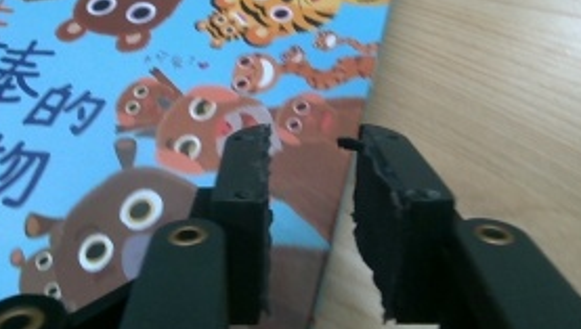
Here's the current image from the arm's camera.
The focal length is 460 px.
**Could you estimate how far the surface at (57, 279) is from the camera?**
0.118 m.

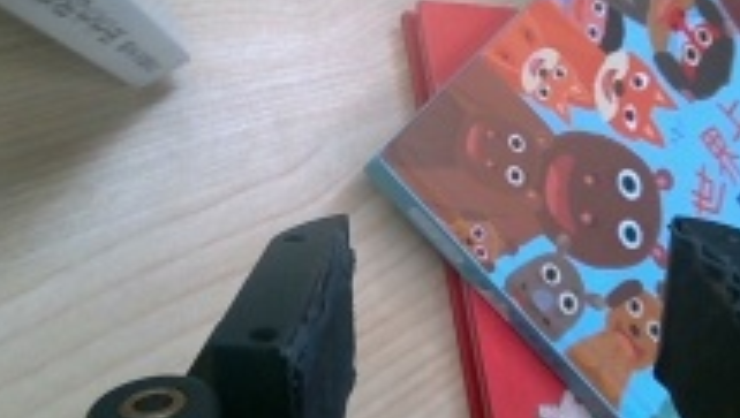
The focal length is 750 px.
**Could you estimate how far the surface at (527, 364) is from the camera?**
0.208 m.

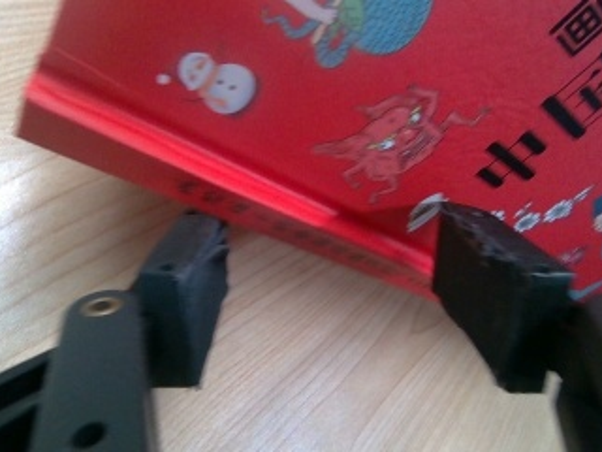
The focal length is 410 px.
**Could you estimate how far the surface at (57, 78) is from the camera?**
0.068 m.

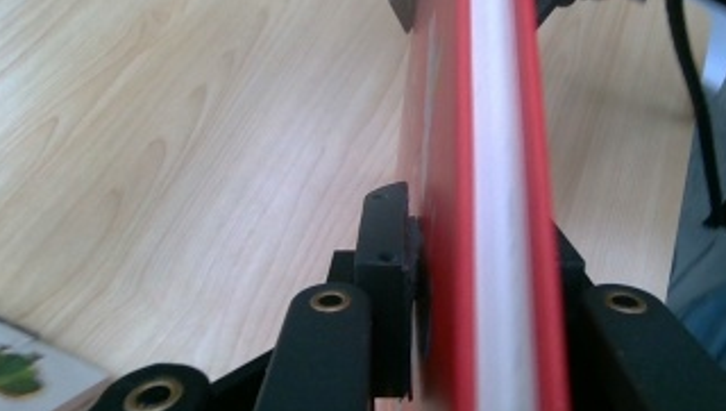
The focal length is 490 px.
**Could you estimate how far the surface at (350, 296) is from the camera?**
0.075 m.

